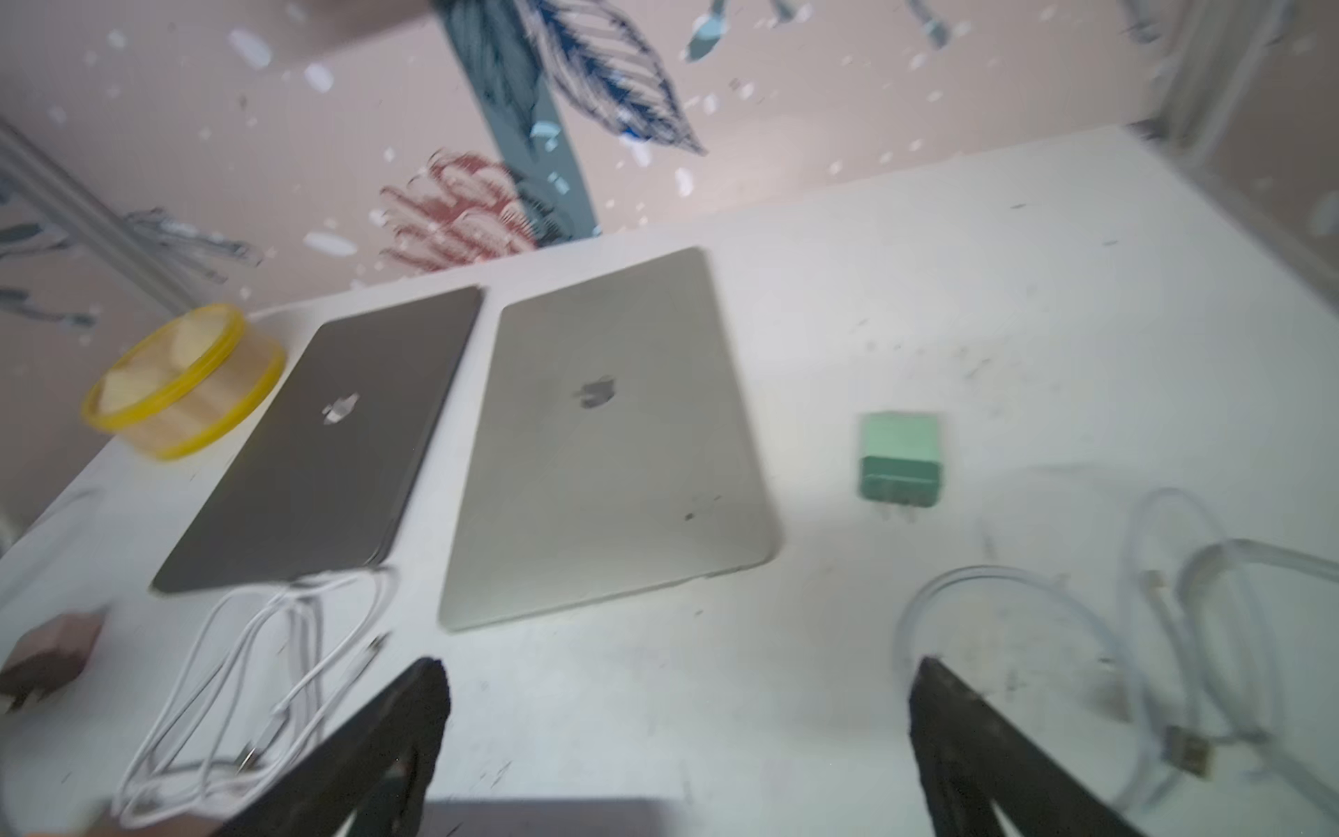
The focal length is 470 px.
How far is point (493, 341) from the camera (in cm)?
45.4
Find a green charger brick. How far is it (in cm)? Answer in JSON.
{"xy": [897, 457], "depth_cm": 26.6}
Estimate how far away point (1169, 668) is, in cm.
20.5
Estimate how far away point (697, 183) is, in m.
0.540
